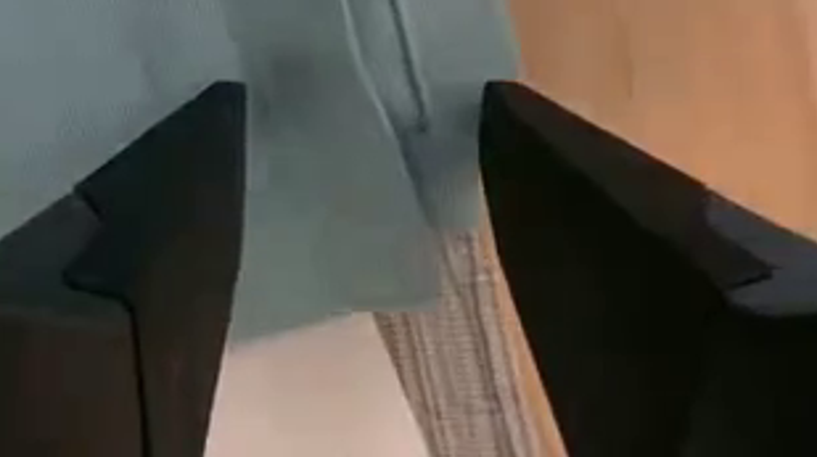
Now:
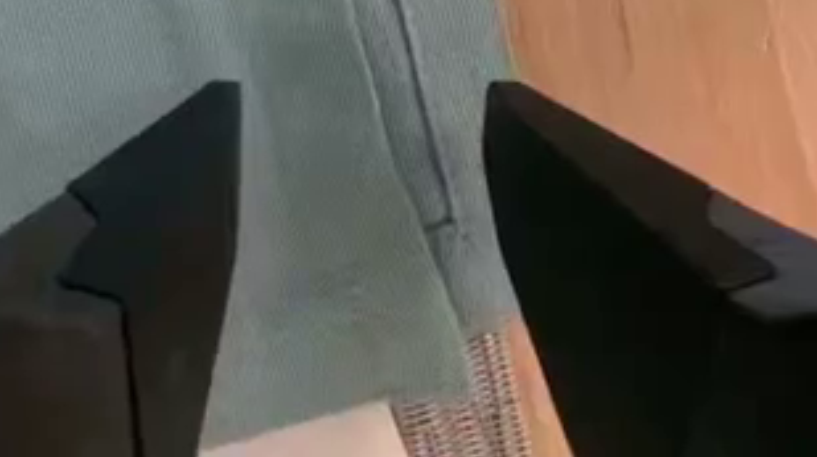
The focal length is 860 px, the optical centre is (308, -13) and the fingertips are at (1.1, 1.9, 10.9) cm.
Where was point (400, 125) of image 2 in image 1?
[374, 35]
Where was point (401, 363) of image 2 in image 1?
[375, 274]
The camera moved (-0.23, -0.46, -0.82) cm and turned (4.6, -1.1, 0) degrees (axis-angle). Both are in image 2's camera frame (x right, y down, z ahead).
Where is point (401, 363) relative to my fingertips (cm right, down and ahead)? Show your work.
Match in image 1: (375, 274)
Lens distortion: small
With the camera's turn undone = (375, 274) rotated by (-4.6, 1.1, 0) degrees = (394, 354)
Disparity in y = 354 - 363 = -9 px, too small to triangulate
Depth: about 13.0 cm
Right of the camera = (x - centre x) * depth / focal length = (401 - 308) * 13.0 / 860 = 1.4 cm
Down from the camera = (y - centre y) * depth / focal length = (363 - (-13)) * 13.0 / 860 = 5.7 cm
Offset = (right, down, depth) - fingertips = (1.4, 5.7, 13.0) - (1.1, 1.9, 10.9) = (0.3, 3.8, 2.1) cm
Is that point where the fingertips would close? no
